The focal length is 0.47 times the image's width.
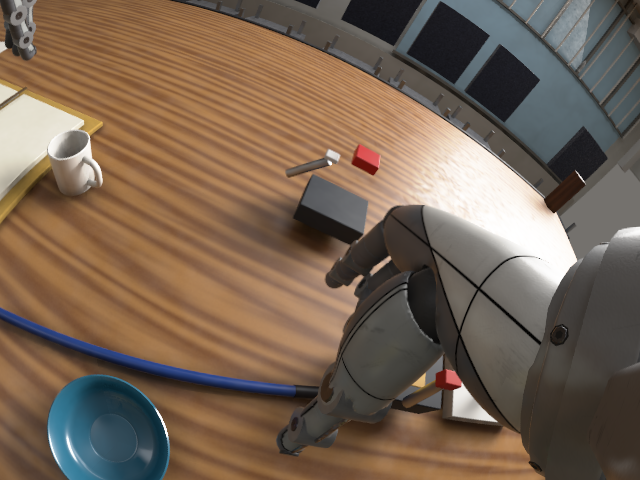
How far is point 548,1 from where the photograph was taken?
5.656 ft

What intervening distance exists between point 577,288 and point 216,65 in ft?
3.254

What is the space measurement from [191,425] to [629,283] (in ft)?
1.287

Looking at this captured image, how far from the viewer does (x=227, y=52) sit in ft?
2.832

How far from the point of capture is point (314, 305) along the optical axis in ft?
1.497

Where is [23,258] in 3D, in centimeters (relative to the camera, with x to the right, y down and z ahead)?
(-43.6, 2.7, 28.4)

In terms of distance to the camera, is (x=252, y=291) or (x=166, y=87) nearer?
(x=252, y=291)

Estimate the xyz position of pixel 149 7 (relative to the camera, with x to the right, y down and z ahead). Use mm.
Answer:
(-808, -1101, 944)

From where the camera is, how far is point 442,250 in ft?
0.272

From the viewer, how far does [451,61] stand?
6.447ft

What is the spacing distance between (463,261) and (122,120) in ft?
2.247

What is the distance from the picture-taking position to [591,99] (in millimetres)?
2267

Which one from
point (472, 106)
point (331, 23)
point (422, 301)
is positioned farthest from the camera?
point (472, 106)

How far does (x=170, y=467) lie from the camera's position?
24.4 cm

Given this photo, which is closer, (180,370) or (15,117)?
(180,370)

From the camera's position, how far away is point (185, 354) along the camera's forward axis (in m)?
0.335

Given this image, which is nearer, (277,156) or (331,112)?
(277,156)

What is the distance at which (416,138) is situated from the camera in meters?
1.012

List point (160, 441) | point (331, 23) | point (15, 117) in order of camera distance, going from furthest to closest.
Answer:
point (331, 23) → point (15, 117) → point (160, 441)

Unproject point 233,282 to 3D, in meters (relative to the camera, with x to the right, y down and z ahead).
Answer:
(-0.127, 0.062, 0.423)

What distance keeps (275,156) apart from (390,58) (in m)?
2.932

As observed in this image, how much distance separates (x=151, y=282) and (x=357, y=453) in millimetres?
374

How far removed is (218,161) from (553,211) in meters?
1.832
